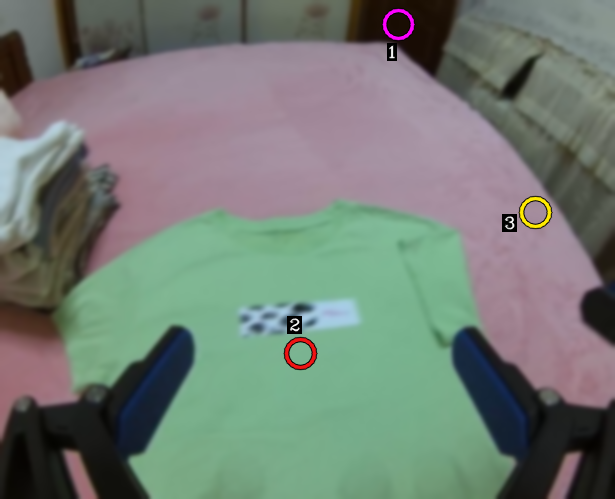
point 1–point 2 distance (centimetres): 280.8
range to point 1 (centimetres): 206.4
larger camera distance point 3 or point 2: point 3
